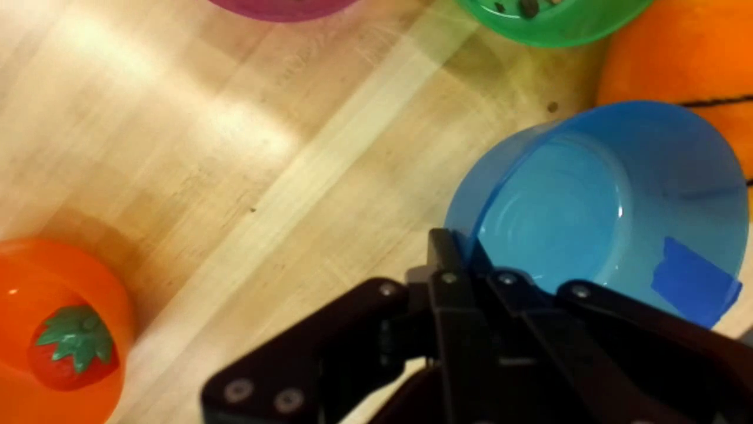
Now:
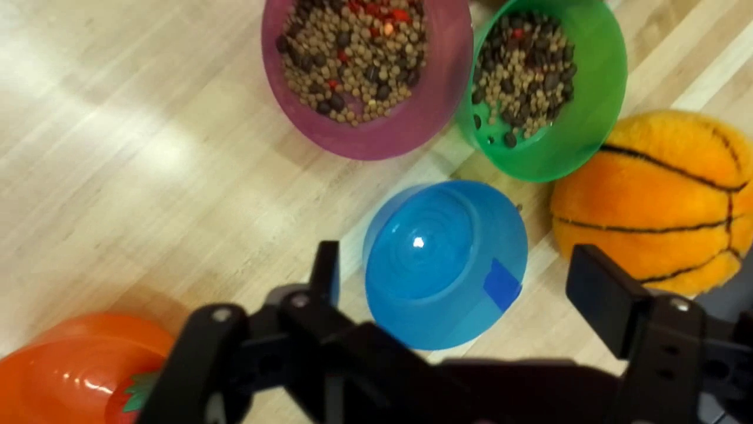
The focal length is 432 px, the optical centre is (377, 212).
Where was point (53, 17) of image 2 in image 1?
out of view
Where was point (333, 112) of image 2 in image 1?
out of view
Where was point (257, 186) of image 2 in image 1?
[185, 86]
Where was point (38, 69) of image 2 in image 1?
out of view
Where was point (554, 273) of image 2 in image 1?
hidden
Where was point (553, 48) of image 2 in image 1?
out of view
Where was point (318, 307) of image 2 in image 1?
on the gripper
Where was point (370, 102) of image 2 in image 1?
out of view
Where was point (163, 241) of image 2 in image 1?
[85, 155]
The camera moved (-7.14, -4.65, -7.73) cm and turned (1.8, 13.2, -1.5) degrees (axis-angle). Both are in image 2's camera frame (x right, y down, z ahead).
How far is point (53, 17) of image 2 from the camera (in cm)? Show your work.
Match in image 1: out of view, so can't triangulate
Estimated depth ~ 22.0 cm
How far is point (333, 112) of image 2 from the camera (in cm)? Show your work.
Match in image 1: out of view, so can't triangulate
Estimated depth ~ 27.4 cm
